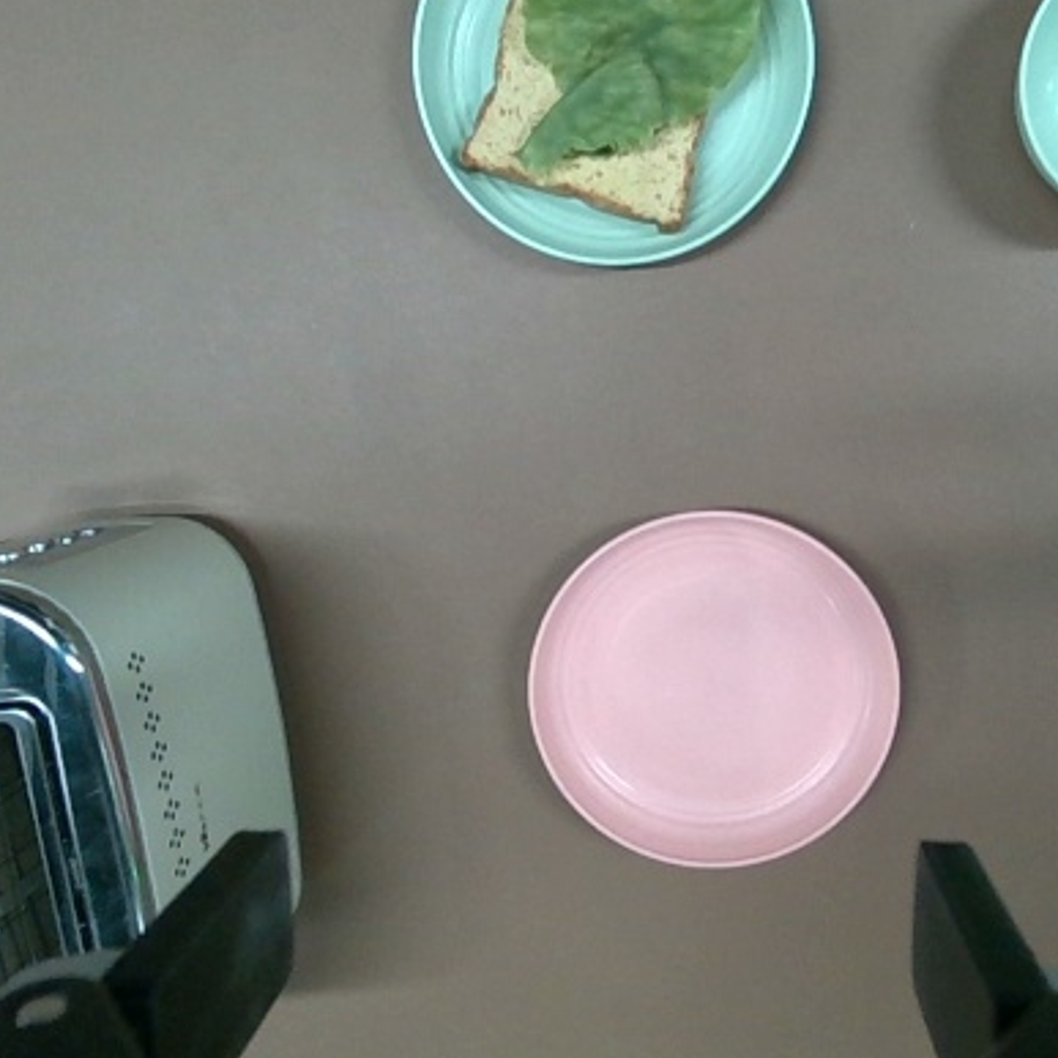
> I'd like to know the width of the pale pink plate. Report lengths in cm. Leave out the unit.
20.2
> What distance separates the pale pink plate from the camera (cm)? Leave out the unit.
58.6
